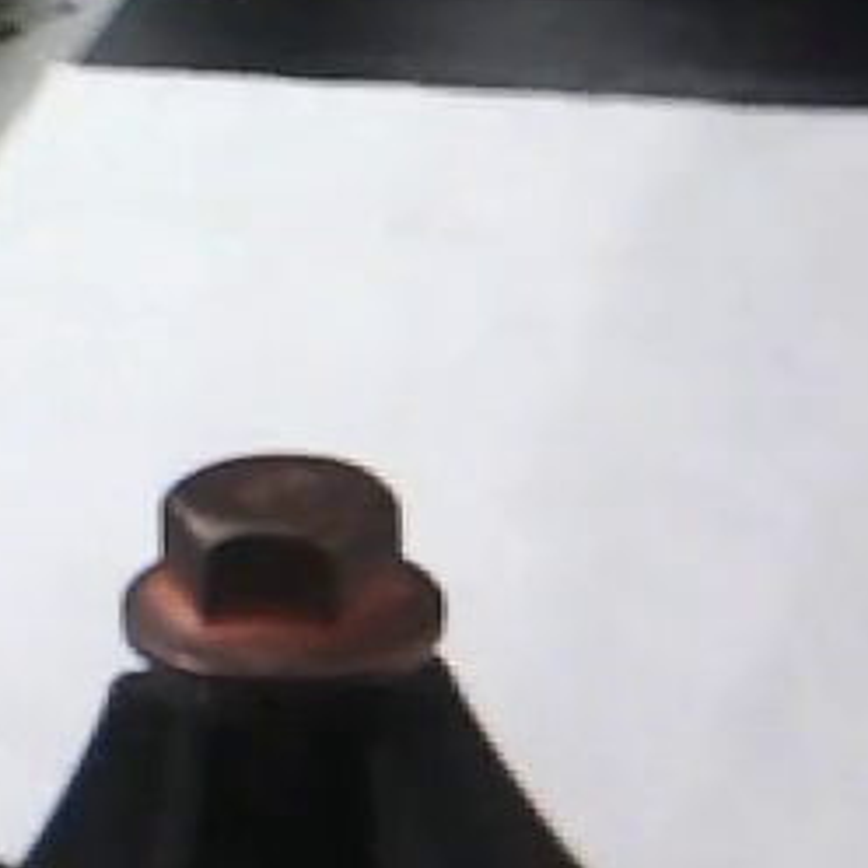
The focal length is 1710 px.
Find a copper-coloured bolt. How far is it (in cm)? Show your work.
Pixel: (278, 582)
Opposite edges: (159, 567), (411, 567)
Apparent size = 411 - 159 = 252 px
Actual size ≈ 1.6 cm
Distance from the camera = focal length × actual size / apparent size = 1710 × 1.6 / 252 = 10.9 cm
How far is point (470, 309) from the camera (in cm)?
57.0
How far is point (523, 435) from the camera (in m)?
0.52
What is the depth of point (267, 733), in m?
0.10
